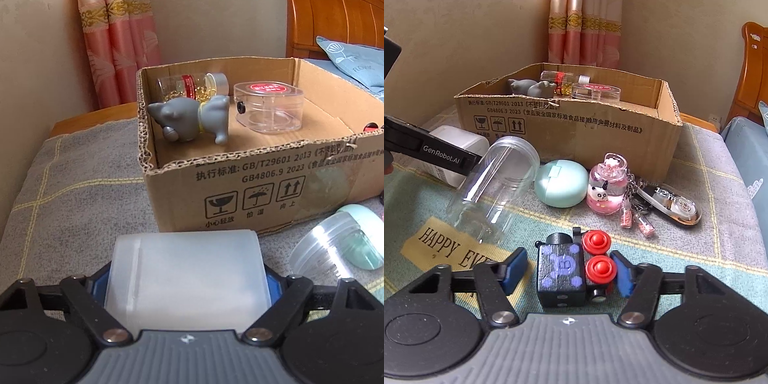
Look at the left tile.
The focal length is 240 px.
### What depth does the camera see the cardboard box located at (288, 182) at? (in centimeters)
14.5 cm.

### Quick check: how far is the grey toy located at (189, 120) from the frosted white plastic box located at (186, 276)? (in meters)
0.147 m.

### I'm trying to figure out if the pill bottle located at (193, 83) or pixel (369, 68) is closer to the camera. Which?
The pill bottle located at (193, 83).

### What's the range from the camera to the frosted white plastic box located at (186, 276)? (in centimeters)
11.0 cm.

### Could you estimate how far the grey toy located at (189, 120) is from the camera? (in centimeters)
21.3 cm.

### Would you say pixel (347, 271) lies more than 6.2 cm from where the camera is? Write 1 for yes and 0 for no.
1

